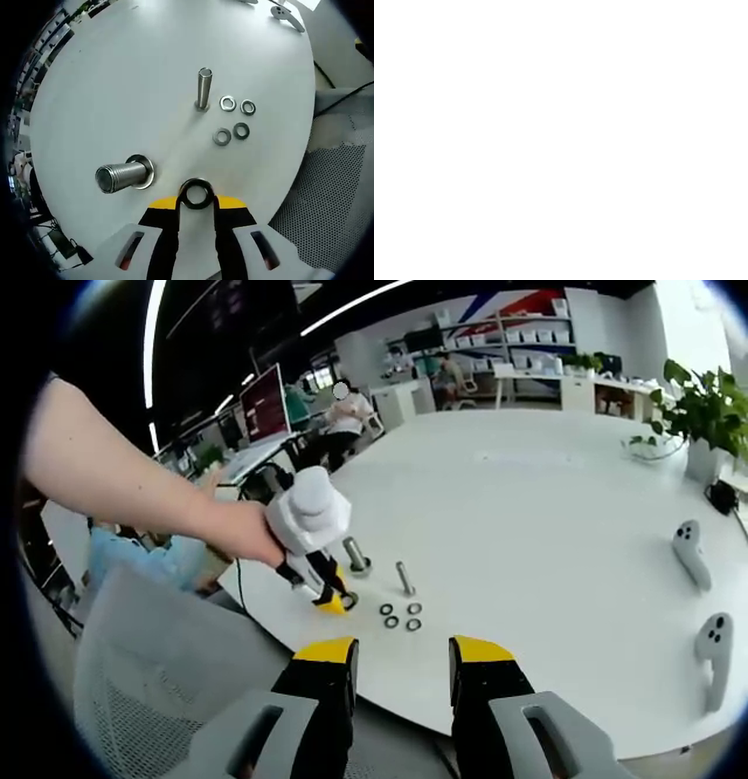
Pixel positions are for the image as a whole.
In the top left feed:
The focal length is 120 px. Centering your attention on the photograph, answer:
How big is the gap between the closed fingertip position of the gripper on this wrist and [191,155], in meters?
0.037

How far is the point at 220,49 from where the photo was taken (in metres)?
0.145

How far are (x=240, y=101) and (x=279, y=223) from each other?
0.180m

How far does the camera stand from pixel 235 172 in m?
0.127

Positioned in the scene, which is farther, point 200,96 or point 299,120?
point 299,120

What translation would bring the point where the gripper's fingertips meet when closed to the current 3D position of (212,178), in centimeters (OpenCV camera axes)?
(2.2, -1.3, 0.3)

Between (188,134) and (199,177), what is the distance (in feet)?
0.155

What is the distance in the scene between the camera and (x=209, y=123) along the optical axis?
0.436 ft

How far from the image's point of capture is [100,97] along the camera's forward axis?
0.141 metres

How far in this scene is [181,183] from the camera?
0.417ft

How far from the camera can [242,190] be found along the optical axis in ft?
0.408

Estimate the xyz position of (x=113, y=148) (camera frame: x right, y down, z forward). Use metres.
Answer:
(-0.104, 0.007, 0.132)

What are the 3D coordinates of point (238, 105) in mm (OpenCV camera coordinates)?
(50, -43, 135)

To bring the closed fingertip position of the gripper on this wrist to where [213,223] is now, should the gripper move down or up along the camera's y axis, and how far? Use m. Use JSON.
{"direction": "down", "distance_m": 0.043}

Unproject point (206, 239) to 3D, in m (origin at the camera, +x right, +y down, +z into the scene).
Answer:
(0.014, 0.121, 0.119)

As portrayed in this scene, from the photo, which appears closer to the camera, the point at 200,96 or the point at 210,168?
the point at 200,96

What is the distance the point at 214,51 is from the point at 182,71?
0.060m

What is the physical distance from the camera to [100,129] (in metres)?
0.135

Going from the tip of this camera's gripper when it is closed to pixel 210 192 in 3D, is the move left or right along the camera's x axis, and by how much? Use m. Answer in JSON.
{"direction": "right", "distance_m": 0.018}

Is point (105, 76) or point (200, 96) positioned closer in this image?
point (200, 96)

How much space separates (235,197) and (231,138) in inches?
2.61

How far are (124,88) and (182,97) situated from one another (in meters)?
0.086

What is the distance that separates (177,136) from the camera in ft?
0.433

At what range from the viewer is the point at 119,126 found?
135 mm

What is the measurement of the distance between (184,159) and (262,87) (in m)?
0.138
